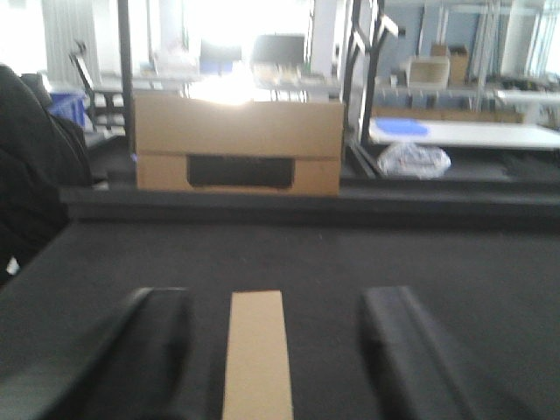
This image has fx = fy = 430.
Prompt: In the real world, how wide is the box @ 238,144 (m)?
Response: 0.20 m wide.

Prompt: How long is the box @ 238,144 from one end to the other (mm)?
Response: Looks like 456 mm.

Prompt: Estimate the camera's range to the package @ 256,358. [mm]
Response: Depth: 391 mm.

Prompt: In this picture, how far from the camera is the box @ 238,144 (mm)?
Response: 960 mm.

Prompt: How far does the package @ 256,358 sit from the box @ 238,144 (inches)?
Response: Roughly 25 in.

